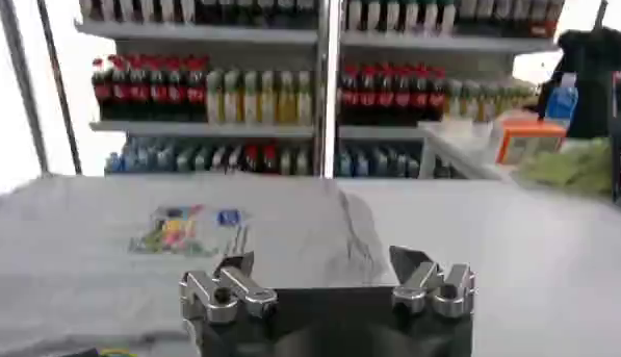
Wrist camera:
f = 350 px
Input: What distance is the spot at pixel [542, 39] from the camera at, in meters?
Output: 1.33
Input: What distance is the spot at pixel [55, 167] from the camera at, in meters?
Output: 2.11
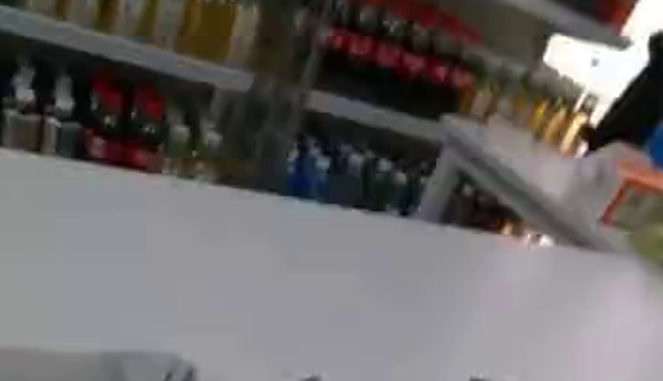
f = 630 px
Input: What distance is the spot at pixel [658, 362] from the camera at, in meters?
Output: 0.57
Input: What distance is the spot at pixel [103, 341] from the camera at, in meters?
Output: 0.33
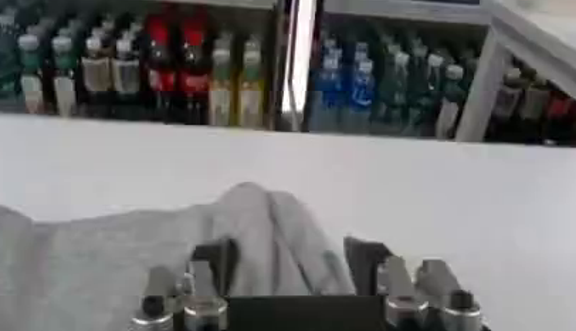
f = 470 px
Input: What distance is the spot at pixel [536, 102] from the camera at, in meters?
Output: 1.09
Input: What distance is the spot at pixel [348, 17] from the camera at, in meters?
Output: 1.05
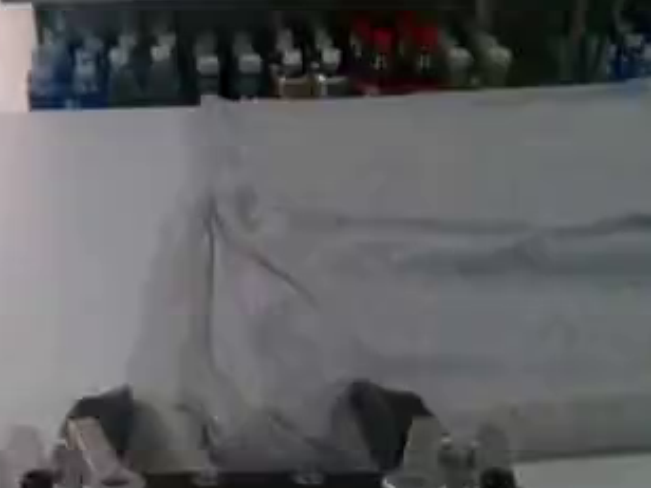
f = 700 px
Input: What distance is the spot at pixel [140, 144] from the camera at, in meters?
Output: 0.39
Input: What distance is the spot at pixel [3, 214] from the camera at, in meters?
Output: 0.32
